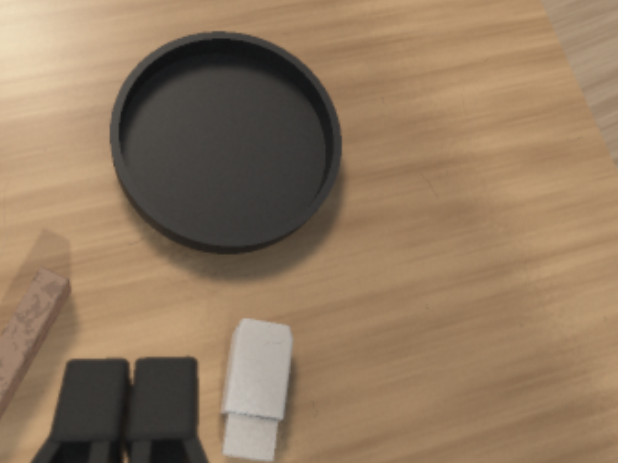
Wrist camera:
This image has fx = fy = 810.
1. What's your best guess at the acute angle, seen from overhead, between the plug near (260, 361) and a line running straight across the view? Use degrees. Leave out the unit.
83
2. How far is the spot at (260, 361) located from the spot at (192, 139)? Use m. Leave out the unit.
0.115
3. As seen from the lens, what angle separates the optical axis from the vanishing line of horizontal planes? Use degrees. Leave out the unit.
68
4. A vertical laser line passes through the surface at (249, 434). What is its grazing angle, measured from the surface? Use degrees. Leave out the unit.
90
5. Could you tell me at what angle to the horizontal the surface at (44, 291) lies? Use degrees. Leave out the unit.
0
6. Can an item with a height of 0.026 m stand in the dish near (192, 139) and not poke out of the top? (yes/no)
no
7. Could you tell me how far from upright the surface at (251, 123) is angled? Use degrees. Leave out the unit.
90
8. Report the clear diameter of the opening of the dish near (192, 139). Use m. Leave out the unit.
0.105
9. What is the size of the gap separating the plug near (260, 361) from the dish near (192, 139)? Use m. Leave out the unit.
0.033
